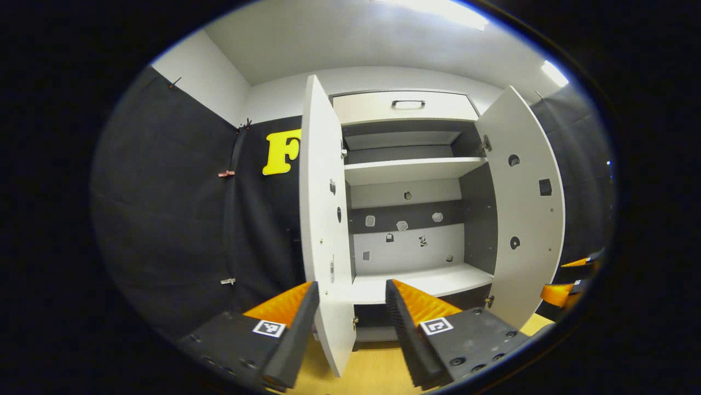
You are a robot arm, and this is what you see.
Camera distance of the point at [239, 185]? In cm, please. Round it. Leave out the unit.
83

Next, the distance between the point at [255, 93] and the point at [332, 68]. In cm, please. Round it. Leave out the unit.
86

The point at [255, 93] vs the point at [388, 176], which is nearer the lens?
point at [388, 176]

